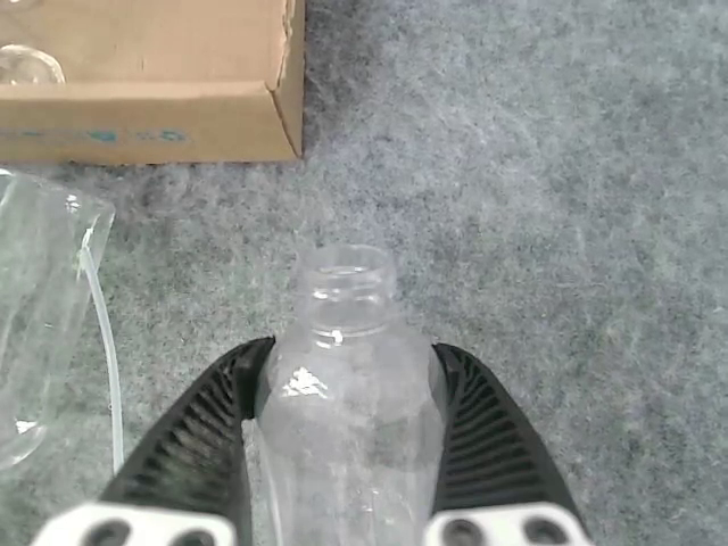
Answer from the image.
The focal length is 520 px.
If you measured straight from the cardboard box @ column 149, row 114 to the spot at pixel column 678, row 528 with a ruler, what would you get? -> about 212 mm
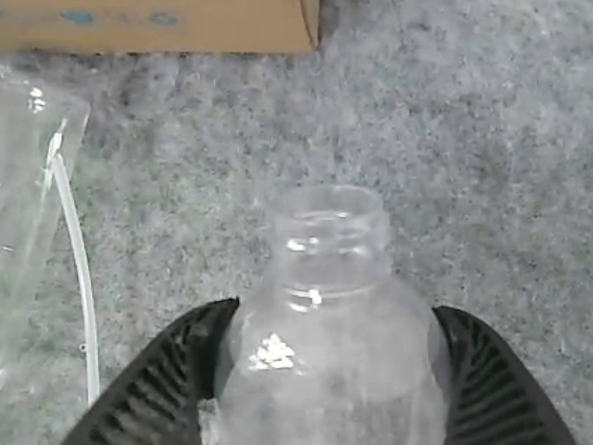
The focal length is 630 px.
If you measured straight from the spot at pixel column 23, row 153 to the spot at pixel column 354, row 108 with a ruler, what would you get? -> about 104 mm
